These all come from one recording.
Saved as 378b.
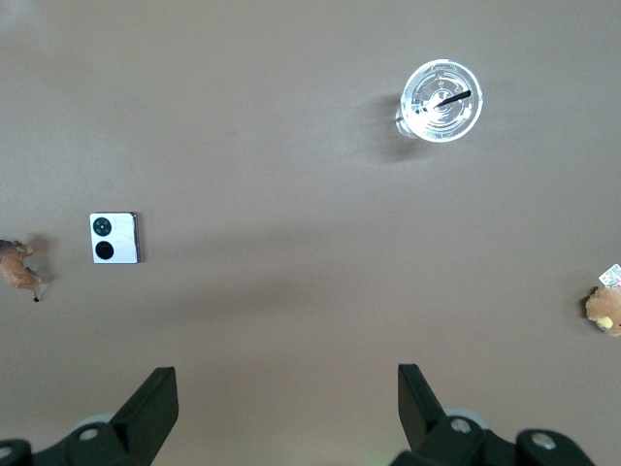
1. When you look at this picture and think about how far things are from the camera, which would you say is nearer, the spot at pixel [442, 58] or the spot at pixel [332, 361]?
The spot at pixel [442, 58].
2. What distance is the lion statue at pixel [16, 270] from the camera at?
62.3 centimetres.
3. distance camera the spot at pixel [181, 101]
60.0 centimetres.
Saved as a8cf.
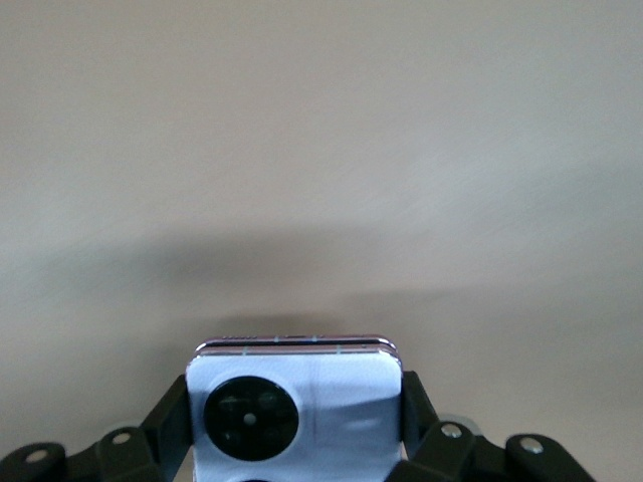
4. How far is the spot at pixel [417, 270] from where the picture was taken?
21.8 centimetres.
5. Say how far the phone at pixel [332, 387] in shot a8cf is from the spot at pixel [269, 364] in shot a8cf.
2.3 centimetres.
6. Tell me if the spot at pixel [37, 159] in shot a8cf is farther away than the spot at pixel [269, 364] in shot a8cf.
Yes.
